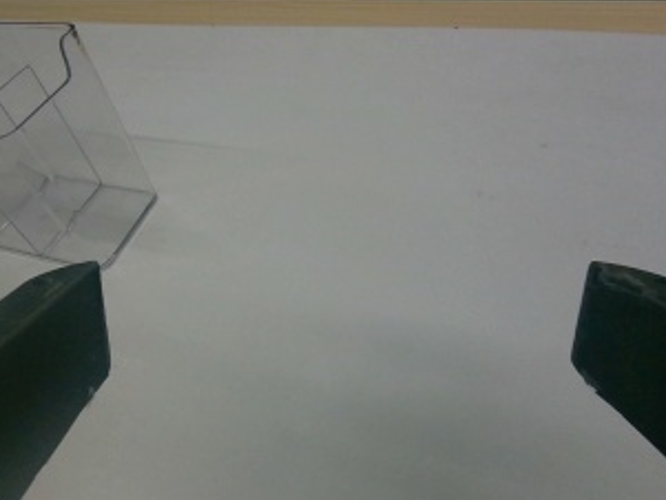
sensor-to-pixel x=496, y=231 distance: 231 mm
range to pixel x=204, y=428: 183 mm
pixel x=474, y=25 depth: 381 mm
pixel x=14, y=193 camera range: 197 mm
measured depth of pixel x=297, y=235: 240 mm
spatial distance pixel x=14, y=193 to pixel x=496, y=231: 217 mm
depth of pixel x=127, y=89: 348 mm
true distance pixel x=297, y=235 to pixel x=474, y=25: 253 mm
